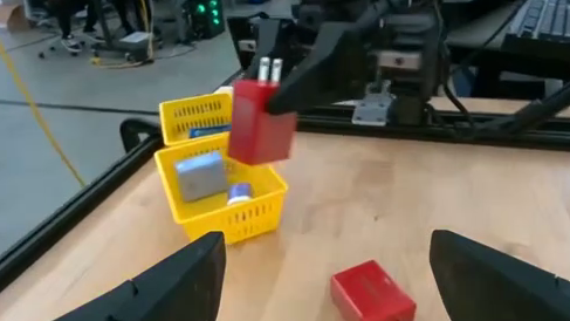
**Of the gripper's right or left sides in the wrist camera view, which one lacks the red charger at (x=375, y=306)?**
left

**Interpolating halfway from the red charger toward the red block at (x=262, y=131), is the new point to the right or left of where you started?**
left

